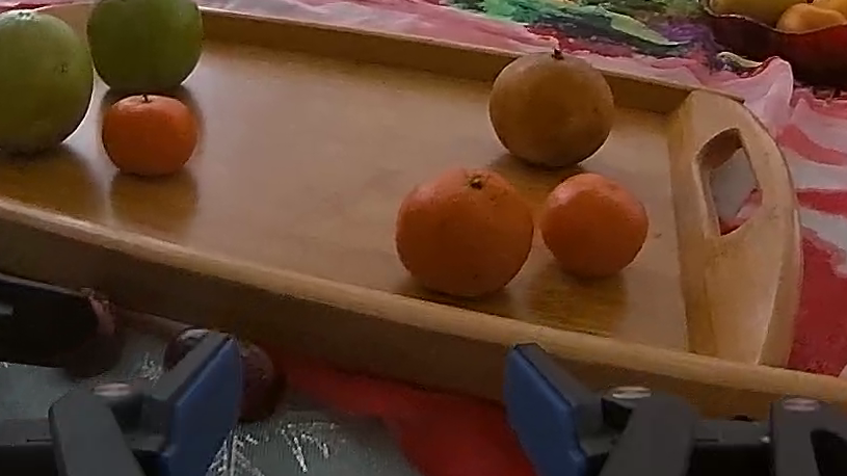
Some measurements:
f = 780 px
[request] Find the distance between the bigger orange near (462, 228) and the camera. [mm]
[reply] 217
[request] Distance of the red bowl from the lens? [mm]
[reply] 490
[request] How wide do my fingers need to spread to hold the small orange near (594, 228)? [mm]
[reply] 34
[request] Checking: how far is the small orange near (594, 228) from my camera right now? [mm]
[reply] 233
